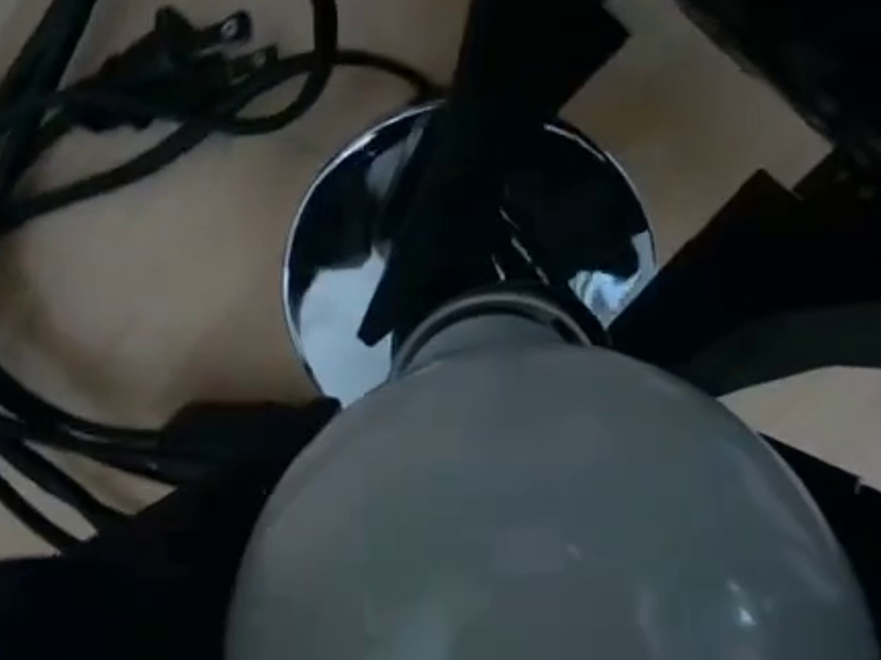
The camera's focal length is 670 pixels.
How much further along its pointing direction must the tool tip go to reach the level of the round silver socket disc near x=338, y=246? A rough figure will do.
About 0.07 meters, forward only.

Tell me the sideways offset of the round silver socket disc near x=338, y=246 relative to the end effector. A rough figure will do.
Probably 0.04 meters left.

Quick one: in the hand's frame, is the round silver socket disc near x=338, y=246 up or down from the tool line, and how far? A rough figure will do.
0.01 meters up in the wrist view.

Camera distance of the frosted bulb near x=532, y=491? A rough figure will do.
Around 0.05 meters.

